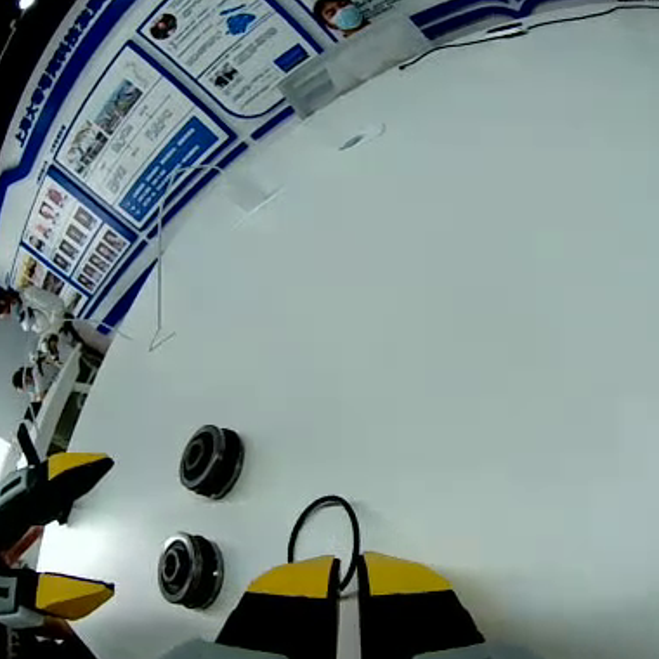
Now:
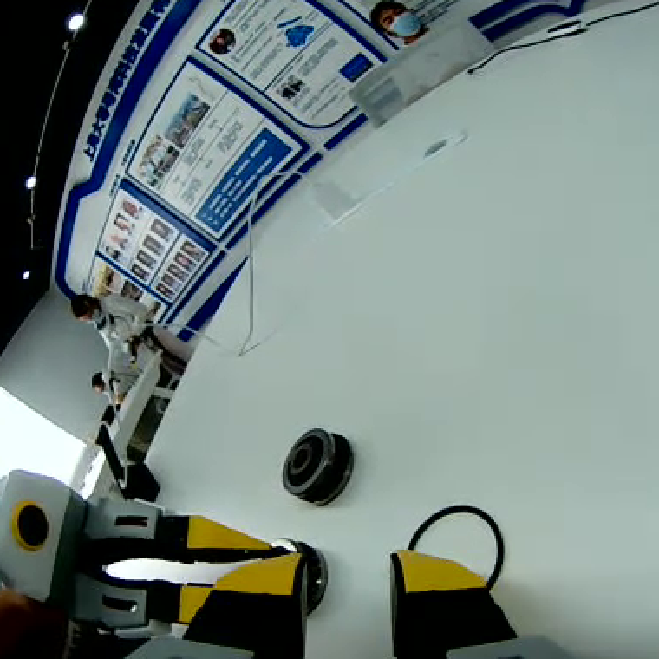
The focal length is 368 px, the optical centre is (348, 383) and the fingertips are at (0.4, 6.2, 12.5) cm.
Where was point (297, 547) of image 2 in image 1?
[193, 540]
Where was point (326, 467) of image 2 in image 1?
[217, 461]
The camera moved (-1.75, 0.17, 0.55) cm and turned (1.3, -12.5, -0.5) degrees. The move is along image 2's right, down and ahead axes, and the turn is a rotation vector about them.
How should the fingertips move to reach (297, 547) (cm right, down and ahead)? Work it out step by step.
Match in image 1: (193, 540)
Lens distortion: too large to triangulate
Depth by eye ≈ 16.9 cm
Right of the camera ≈ -2.6 cm
Down from the camera ≈ 8.2 cm
From the fingertips = (right, down, depth) - fingertips = (-2.6, 8.2, 16.9) - (0.4, 6.2, 12.5) = (-3.0, 2.0, 4.4) cm
Between the fingers? no
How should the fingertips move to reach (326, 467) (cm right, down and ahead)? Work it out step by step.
Match in image 1: (217, 461)
Lens distortion: too large to triangulate
Depth by eye ≈ 18.7 cm
Right of the camera = (x - centre x) * depth / focal length = (326 - 348) * 18.7 / 368 = -1.1 cm
Down from the camera = (y - centre y) * depth / focal length = (467 - 383) * 18.7 / 368 = 4.3 cm
From the fingertips = (right, down, depth) - fingertips = (-1.1, 4.3, 18.7) - (0.4, 6.2, 12.5) = (-1.5, -1.9, 6.2) cm
Between the fingers? no
